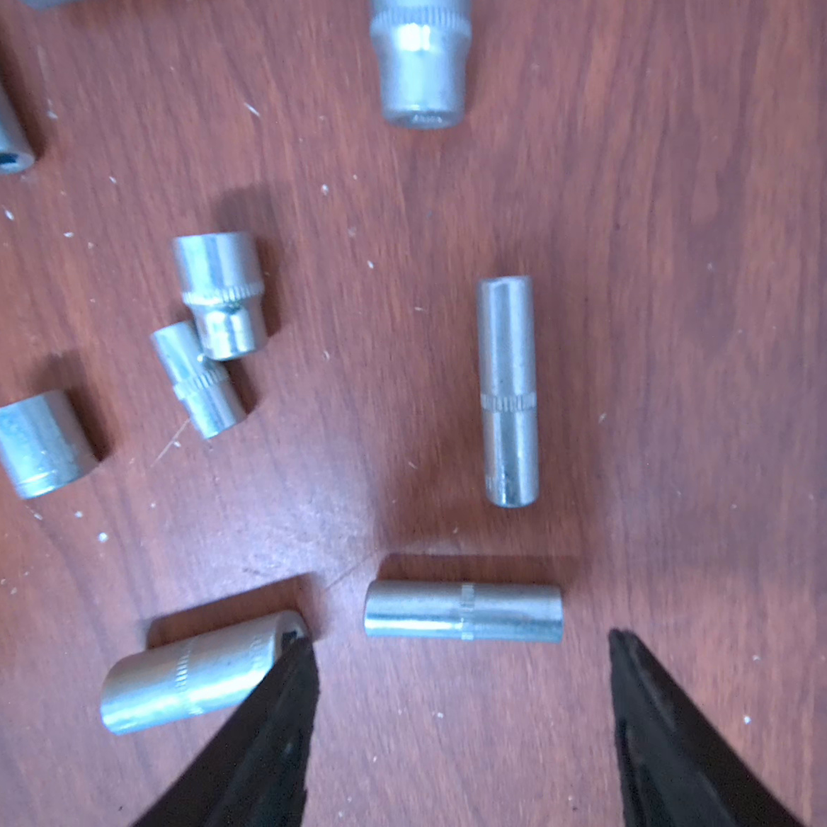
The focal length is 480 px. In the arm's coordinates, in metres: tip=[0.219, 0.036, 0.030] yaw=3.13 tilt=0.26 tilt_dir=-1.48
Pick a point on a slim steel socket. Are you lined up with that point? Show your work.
Slim steel socket: at (464, 612)
Spot straight below the gripper: (478, 623)
Error right in the picture: about -0.004 m
Error up in the picture: about 0.002 m
Picture right, in the arm's axes = (cos(yaw), sin(yaw)) = (cos(3.13), sin(3.13)) = (-1.000, 0.012)
Picture up, in the arm's axes = (-sin(yaw), cos(yaw)) = (-0.012, -1.000)
Move = error right * picture right + error up * picture up = -0.004 * (-1.000, 0.012) + 0.002 * (-0.012, -1.000) = (0.004, -0.002) m
New position = tip + move = (0.219, 0.036) + (0.004, -0.002) = (0.223, 0.034) m
Distance to move = sqrt(0.004^2 + (-0.002)^2) = 0.004 m
Lined up (within 0.02 m)? 0.004 < 0.02, so yes
